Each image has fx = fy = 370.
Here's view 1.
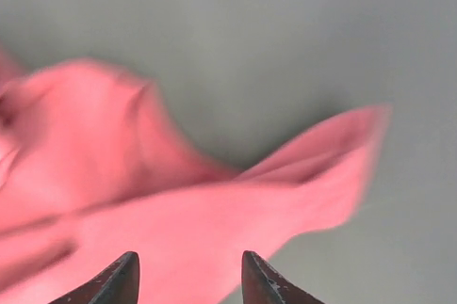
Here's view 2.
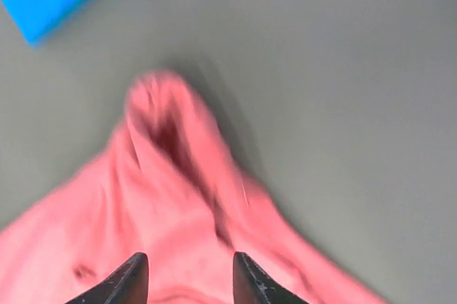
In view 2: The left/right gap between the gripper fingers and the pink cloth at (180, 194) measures 7 mm to the left.
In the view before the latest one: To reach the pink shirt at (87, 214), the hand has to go left.
